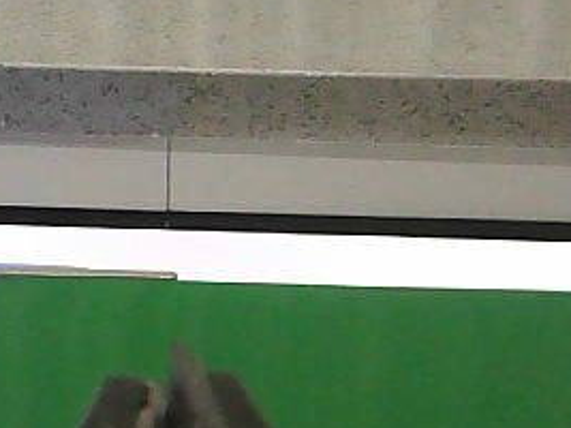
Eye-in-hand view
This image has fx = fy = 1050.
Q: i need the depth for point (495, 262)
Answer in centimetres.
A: 58.5 centimetres
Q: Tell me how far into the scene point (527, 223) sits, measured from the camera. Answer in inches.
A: 24.5 inches
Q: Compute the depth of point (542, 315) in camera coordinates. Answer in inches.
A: 15.5 inches
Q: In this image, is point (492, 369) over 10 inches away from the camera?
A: Yep
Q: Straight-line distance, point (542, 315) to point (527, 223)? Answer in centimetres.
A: 23.5 centimetres
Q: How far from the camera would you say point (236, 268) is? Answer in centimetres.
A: 56.0 centimetres
